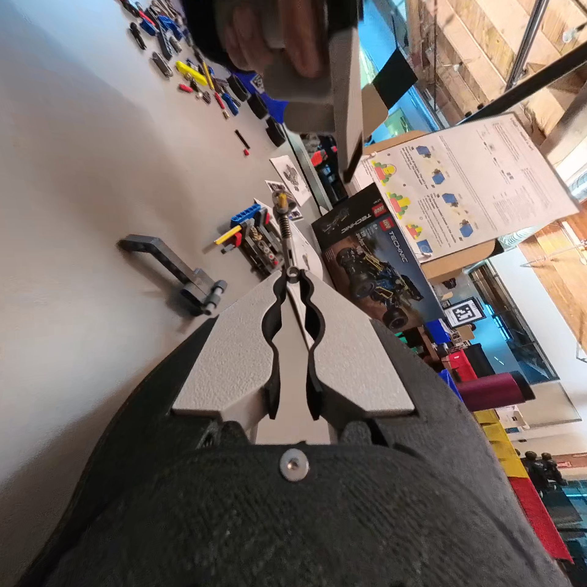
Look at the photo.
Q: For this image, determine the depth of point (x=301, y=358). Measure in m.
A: 0.266 metres
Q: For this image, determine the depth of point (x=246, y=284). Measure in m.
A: 0.239 metres
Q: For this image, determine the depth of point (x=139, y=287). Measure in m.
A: 0.149 metres
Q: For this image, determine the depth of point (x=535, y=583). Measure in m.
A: 0.038 metres
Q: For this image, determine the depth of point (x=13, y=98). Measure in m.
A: 0.136 metres
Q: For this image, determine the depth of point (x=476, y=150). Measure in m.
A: 0.560 metres
